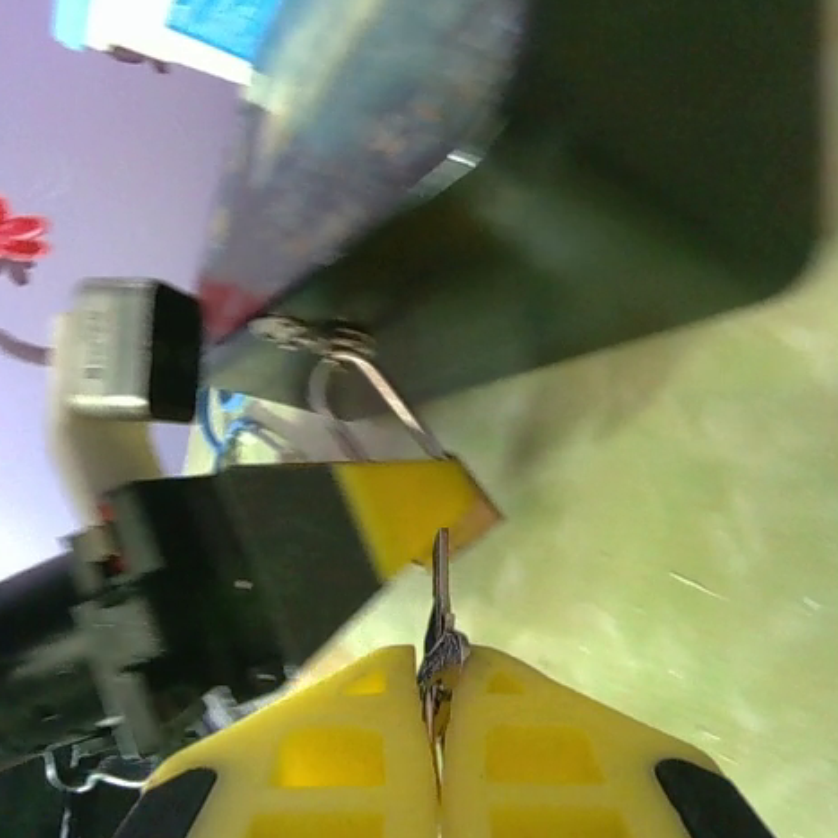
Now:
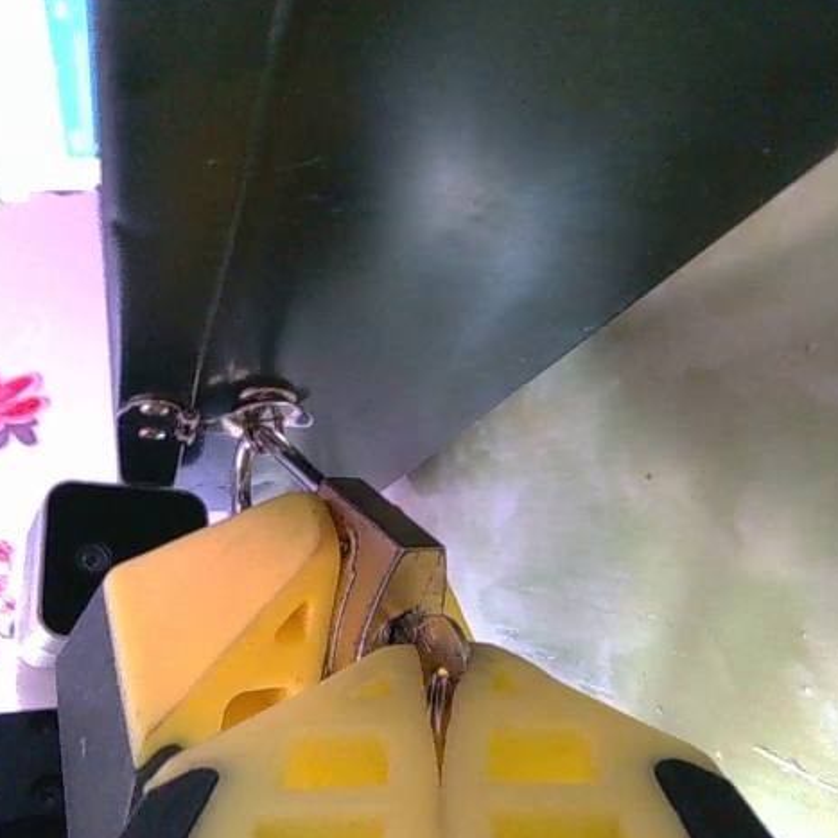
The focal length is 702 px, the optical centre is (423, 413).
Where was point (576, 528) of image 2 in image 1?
[571, 422]
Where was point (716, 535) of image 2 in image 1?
[682, 427]
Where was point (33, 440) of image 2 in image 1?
[24, 280]
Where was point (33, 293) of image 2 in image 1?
[64, 143]
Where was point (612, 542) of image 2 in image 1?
[598, 432]
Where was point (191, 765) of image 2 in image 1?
on the gripper
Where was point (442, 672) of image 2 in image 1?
on the gripper
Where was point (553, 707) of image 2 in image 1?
on the gripper
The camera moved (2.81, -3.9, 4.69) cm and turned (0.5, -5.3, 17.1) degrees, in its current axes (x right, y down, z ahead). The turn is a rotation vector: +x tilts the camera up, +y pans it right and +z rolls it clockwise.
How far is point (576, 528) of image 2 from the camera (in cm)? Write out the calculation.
Same point in image 1: (571, 422)
Lens distortion: small
Without the rotation = (571, 422) rotated by (-0.5, 5.3, -17.1) degrees = (636, 374)
Disparity in y = 374 - 528 = -154 px
Pixels from centre = 374 - 413 = -39 px
Depth = (focal length · move down - pixels from centre · move ahead) / disparity = (702 · (-3.9) - (-39) · 4.69) / (-154) = (-2737.8 - (-182.91)) / (-154) = -2554.89 / (-154) = 16.6 cm
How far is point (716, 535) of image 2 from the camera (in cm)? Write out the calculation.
Same point in image 1: (682, 427)
Lens distortion: small
Without the rotation = (682, 427) rotated by (-0.5, 5.3, -17.1) degrees = (751, 344)
Disparity in y = 344 - 535 = -191 px
Pixels from centre = 344 - 413 = -69 px
Depth = (focal length · move down - pixels from centre · move ahead) / disparity = (702 · (-3.9) - (-69) · 4.69) / (-191) = (-2737.8 - (-323.61)) / (-191) = -2414.19 / (-191) = 12.6 cm
